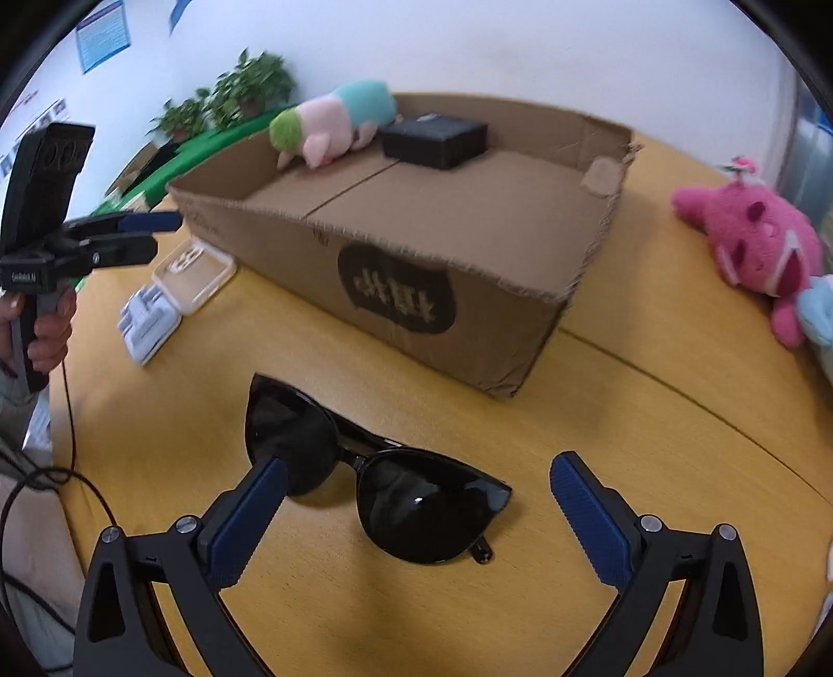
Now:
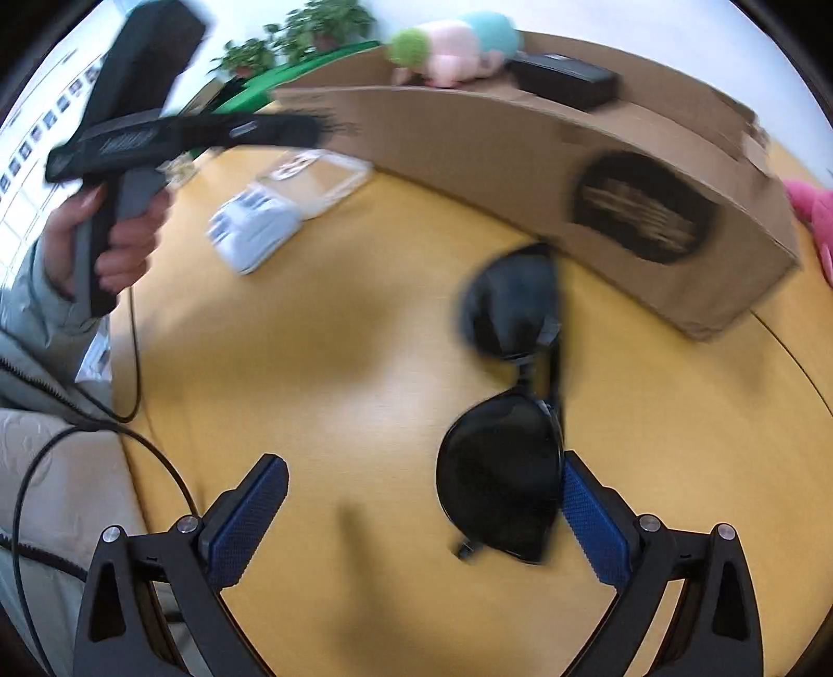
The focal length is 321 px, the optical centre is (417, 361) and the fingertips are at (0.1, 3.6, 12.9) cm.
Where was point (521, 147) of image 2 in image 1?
[304, 250]
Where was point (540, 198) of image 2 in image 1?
[333, 289]
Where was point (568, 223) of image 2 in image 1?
[357, 308]
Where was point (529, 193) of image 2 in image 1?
[325, 286]
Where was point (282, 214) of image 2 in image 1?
[167, 310]
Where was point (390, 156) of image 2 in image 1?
[244, 254]
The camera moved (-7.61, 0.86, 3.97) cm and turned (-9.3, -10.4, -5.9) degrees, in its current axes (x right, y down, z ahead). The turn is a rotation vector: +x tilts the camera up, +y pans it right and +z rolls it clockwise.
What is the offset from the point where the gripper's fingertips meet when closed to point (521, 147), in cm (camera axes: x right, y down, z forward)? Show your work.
Match in image 1: (304, 250)
Lens distortion: too large to triangulate
Depth by eye ≈ 12.2 cm
Right of the camera ≈ 5.0 cm
Down from the camera ≈ -10.3 cm
Offset = (right, down, depth) - fingertips = (5.0, -10.3, 12.2) - (0.1, 3.6, 12.9) = (4.9, -13.9, -0.7) cm
Is that point where the fingertips would close? no
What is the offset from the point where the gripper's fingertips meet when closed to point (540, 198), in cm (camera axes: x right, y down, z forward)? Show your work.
Match in image 1: (333, 289)
Lens distortion: too large to triangulate
Depth by eye ≈ 14.3 cm
Right of the camera ≈ 6.5 cm
Down from the camera ≈ -8.5 cm
Offset = (right, down, depth) - fingertips = (6.5, -8.5, 14.3) - (0.1, 3.6, 12.9) = (6.4, -12.1, 1.4) cm
Is that point where the fingertips would close? no
